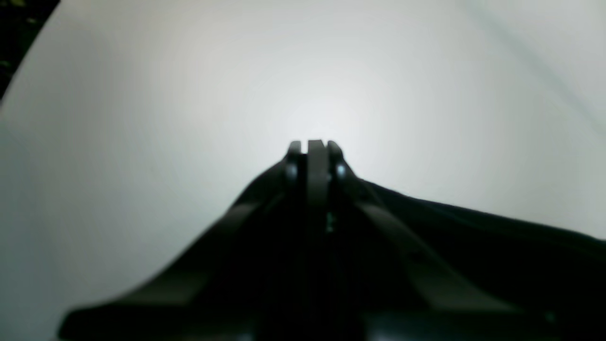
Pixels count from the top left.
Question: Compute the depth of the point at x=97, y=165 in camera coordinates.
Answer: About 18.6 centimeters.

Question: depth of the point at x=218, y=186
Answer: About 18.2 centimeters.

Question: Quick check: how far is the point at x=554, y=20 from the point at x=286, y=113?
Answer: About 25.9 centimeters.

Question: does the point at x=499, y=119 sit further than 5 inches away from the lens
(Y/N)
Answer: Y.

